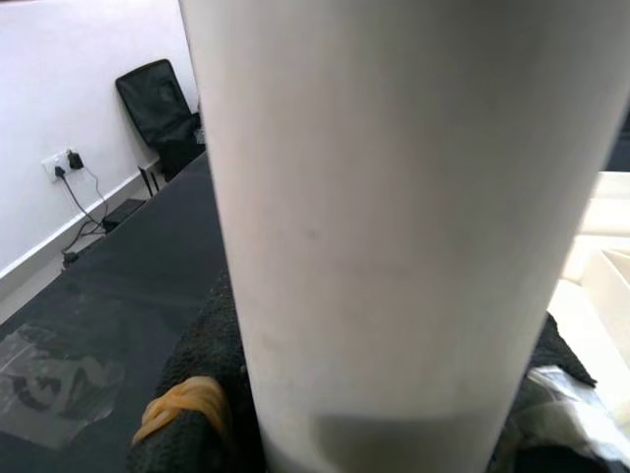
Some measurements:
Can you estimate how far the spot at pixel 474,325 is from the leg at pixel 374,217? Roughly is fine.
1 inch.

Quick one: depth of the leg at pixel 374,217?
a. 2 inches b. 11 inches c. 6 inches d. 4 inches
a

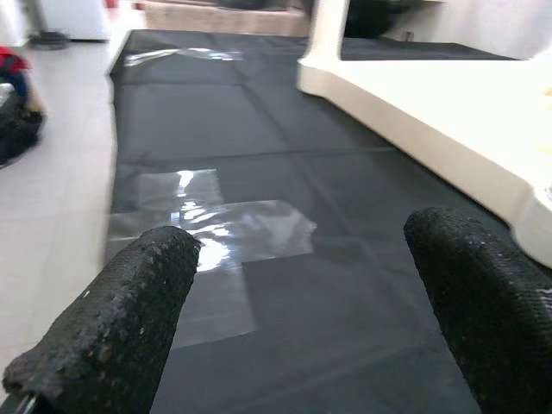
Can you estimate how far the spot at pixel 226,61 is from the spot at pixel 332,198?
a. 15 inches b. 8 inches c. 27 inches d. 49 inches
a

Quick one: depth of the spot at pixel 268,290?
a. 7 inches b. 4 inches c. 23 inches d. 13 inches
a

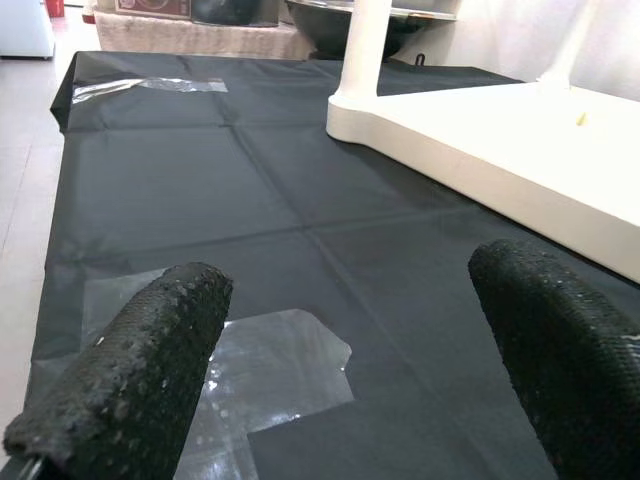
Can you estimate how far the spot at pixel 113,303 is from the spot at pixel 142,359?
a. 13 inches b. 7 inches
b

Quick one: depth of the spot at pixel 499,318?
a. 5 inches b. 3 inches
b

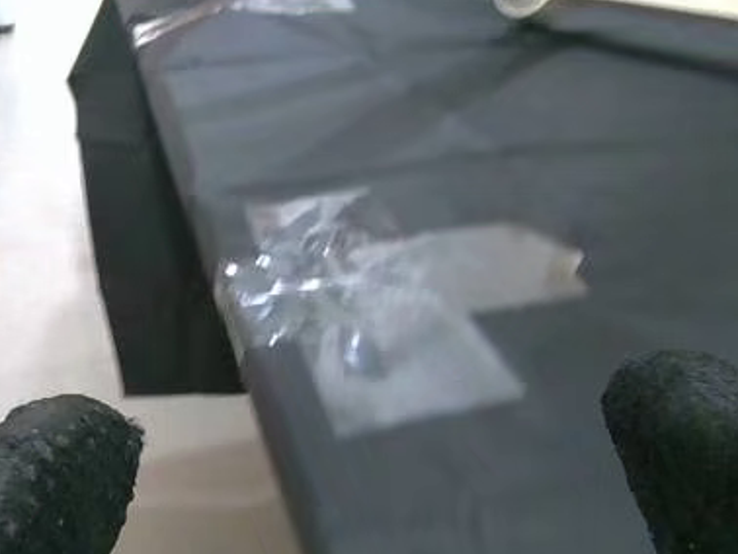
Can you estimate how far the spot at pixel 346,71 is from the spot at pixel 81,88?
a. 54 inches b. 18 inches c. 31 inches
b

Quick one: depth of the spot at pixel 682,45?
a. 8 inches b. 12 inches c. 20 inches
c

